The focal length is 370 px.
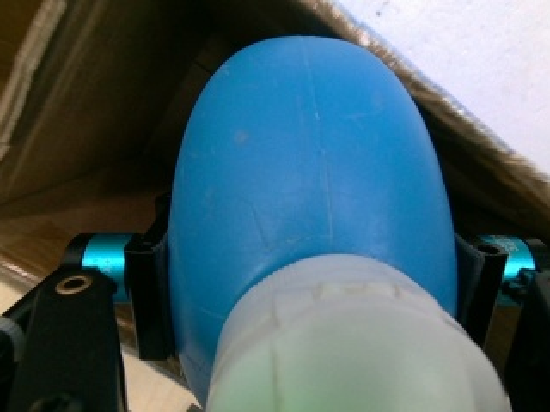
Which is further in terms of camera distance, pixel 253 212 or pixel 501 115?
pixel 501 115

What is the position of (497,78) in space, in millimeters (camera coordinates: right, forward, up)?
(141, 240, 81)

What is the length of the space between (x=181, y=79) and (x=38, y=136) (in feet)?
0.456

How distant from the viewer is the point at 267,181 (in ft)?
0.244

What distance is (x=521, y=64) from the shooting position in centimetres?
23.8

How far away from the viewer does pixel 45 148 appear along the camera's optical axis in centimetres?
11.1

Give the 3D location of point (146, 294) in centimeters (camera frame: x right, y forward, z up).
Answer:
(-2.8, 8.1, -1.9)

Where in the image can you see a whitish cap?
(348, 344)

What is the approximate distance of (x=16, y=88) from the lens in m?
0.084

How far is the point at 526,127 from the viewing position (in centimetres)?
24.7

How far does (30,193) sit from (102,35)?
0.186 feet

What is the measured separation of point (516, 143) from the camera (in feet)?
0.817

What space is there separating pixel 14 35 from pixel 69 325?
9.18 inches

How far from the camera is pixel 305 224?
0.071m

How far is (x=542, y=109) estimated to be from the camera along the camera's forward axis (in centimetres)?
24.4

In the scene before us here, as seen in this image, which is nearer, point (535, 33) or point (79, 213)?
point (79, 213)

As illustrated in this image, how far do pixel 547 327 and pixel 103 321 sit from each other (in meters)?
0.077

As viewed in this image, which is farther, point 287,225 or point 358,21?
point 358,21

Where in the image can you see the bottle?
[313,172]
